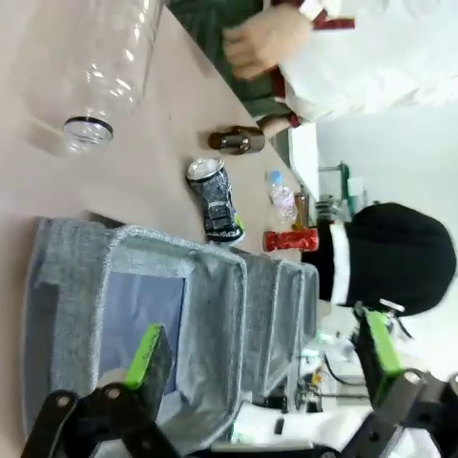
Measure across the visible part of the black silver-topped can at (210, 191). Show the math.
Real size: about 13.5 cm
Edge pixels: (201, 159), (227, 245)
Apparent size = sqrt((227 - 201)^2 + (245 - 159)^2) = 90 px
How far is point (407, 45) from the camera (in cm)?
51.6
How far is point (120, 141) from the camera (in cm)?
35.6
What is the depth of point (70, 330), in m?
0.222
